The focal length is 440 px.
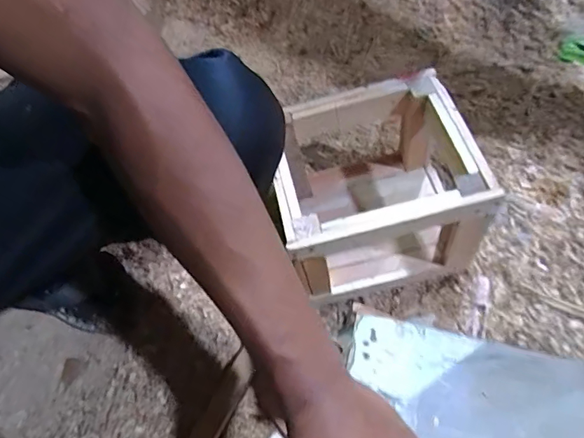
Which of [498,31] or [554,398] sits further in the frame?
[498,31]

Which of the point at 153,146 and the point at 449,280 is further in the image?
the point at 449,280

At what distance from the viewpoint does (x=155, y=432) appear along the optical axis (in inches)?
19.61

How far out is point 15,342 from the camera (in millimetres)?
579

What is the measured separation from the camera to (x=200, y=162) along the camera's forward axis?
0.832ft

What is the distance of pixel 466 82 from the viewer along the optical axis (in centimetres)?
68.6

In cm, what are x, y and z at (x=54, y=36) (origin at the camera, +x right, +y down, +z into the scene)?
(-11.0, -8.5, 20.7)

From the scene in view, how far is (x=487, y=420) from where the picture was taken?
1.061 feet

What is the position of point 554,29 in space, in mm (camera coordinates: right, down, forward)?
(435, -314, 737)

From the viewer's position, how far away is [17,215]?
1.113 feet

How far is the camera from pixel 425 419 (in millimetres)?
328

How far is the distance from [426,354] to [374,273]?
0.586ft

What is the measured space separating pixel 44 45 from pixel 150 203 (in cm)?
10.1

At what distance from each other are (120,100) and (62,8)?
0.05 metres

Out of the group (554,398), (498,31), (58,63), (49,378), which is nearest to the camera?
(58,63)

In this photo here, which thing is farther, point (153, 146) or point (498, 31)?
point (498, 31)

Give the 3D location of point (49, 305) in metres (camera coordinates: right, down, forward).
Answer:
(-0.309, 0.110, 0.566)

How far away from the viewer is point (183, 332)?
55.7 cm

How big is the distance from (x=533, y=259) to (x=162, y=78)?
0.50 metres

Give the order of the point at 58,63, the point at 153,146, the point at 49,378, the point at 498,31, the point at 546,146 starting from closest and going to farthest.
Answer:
the point at 58,63 < the point at 153,146 < the point at 49,378 < the point at 546,146 < the point at 498,31

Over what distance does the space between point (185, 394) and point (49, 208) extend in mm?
280

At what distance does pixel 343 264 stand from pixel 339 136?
0.23 m

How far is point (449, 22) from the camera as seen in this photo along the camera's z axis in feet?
2.45
